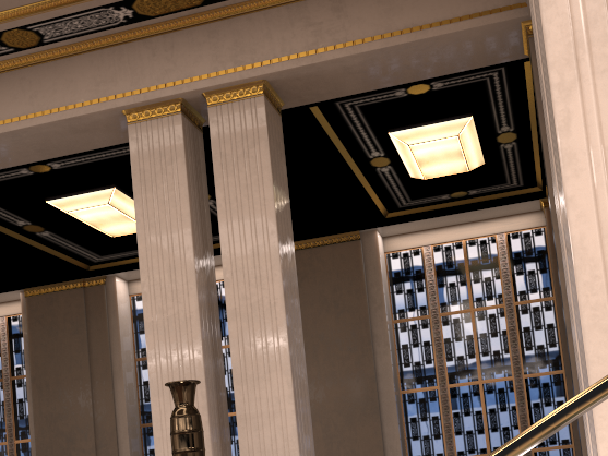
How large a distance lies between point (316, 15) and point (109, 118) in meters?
2.80

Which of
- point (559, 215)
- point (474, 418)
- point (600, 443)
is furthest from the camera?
point (474, 418)

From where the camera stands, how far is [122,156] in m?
13.8

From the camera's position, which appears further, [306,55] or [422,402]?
[422,402]

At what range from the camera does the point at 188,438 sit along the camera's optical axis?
9.35 m

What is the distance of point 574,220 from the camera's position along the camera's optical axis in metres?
3.86

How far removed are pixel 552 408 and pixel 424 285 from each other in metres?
3.28

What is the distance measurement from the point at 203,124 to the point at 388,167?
3.72m

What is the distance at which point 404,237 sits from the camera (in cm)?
1836

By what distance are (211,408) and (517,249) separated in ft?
28.2

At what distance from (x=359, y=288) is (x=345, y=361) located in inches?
53.7

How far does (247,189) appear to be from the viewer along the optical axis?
11395 mm

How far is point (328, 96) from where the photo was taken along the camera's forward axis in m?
12.2

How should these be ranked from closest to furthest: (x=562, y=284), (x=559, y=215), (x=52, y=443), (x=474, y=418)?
1. (x=559, y=215)
2. (x=562, y=284)
3. (x=474, y=418)
4. (x=52, y=443)

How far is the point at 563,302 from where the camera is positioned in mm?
10096

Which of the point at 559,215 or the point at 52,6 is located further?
the point at 52,6

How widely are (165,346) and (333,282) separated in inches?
277

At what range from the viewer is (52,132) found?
1242 centimetres

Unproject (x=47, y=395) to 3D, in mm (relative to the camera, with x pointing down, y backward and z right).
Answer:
(3287, -18844, -5103)

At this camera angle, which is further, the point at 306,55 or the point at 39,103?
the point at 39,103

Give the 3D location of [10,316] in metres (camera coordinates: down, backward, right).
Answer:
(1.85, -20.25, -6.18)

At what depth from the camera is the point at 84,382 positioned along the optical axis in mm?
18697

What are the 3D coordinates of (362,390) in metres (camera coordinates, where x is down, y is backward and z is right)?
(2.90, -17.19, 1.07)
